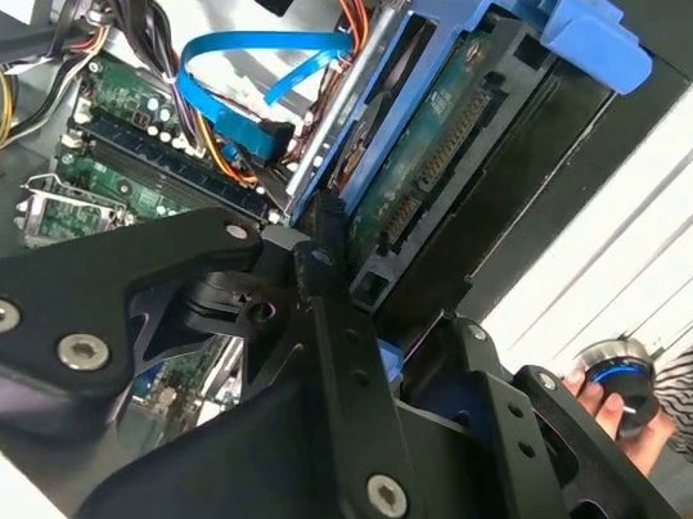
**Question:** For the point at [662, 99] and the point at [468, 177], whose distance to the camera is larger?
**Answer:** The point at [662, 99]

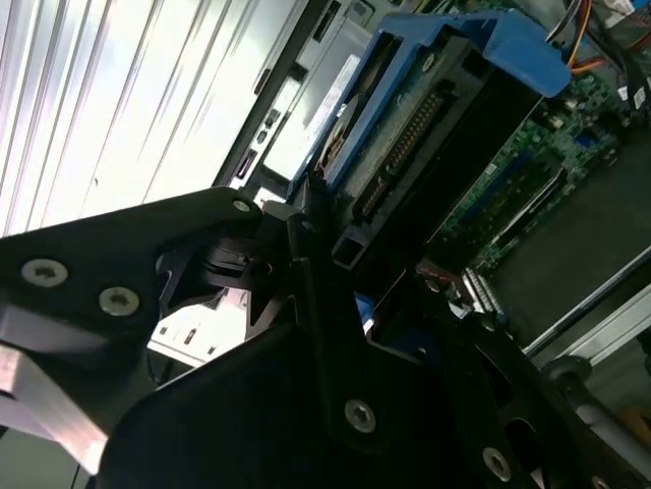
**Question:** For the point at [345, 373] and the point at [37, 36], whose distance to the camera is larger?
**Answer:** The point at [37, 36]

